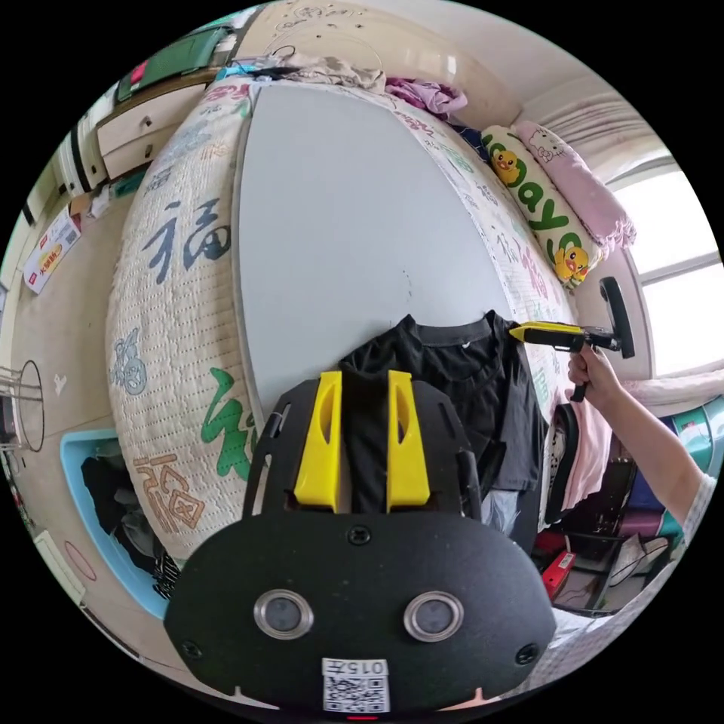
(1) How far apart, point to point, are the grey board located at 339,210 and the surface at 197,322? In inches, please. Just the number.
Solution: 8.8
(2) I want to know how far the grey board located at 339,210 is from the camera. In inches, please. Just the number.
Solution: 9.3
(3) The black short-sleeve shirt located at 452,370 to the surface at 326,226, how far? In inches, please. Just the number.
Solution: 9.7
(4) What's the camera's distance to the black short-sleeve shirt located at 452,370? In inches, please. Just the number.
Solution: 10.5
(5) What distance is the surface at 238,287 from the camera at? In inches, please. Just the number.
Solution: 7.1
